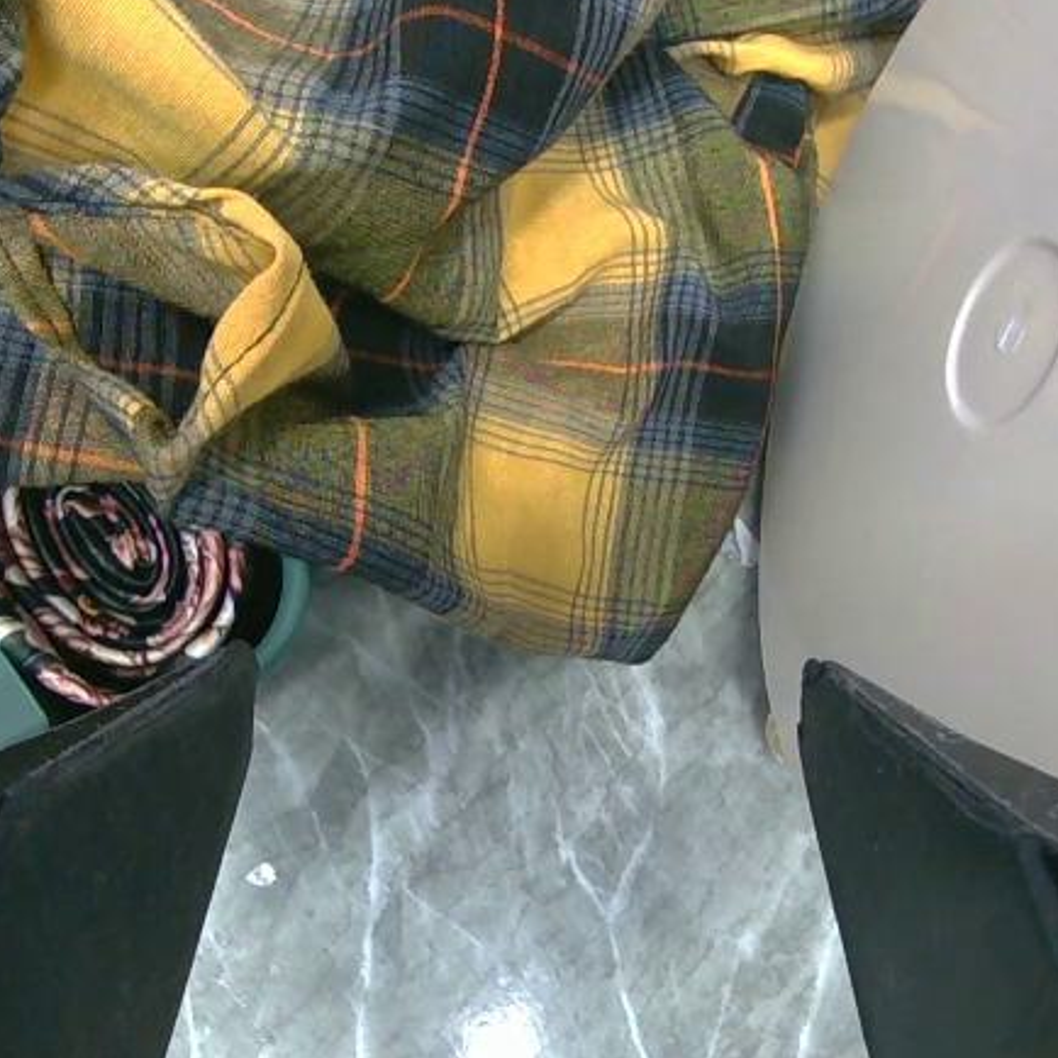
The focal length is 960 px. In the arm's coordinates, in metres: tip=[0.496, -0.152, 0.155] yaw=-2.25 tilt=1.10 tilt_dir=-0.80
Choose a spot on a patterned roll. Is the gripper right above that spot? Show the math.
Patterned roll: pixel (91, 593)
Spot straight below the gripper: (442, 714)
Error right in the image ~ -0.088 m
Error up in the image ~ 0.024 m
Image right, in the arm's axes = (cos(yaw), sin(yaw)) = (cos(-2.25), sin(-2.25)) = (-0.628, -0.778)
Image up, in the arm's axes = (-sin(yaw), cos(yaw)) = (0.778, -0.628)
Move = error right * image right + error up * image up = -0.088 * (-0.628, -0.778) + 0.024 * (0.778, -0.628) = (0.074, 0.053) m
Target = tip + move = (0.496, -0.152) + (0.074, 0.053) = (0.570, -0.099) m
Length of the move = sqrt(0.074**2 + 0.053**2) = 0.091 m
Lined up (within 0.02 m)? 0.091 >= 0.02, so no
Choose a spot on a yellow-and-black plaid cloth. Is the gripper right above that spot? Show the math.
Yellow-and-black plaid cloth: pixel (401, 266)
Spot straight below the gripper: (442, 714)
Error right in the image ~ -0.020 m
Error up in the image ~ 0.090 m
Image right, in the arm's axes = (cos(yaw), sin(yaw)) = (cos(-2.25), sin(-2.25)) = (-0.628, -0.778)
Image up, in the arm's axes = (-sin(yaw), cos(yaw)) = (0.778, -0.628)
Move = error right * image right + error up * image up = -0.020 * (-0.628, -0.778) + 0.090 * (0.778, -0.628) = (0.083, -0.041) m
Target = tip + move = (0.496, -0.152) + (0.083, -0.041) = (0.579, -0.193) m
Length of the move = sqrt(0.083**2 + (-0.041)**2) = 0.093 m
Lined up (within 0.02 m)? 0.093 >= 0.02, so no
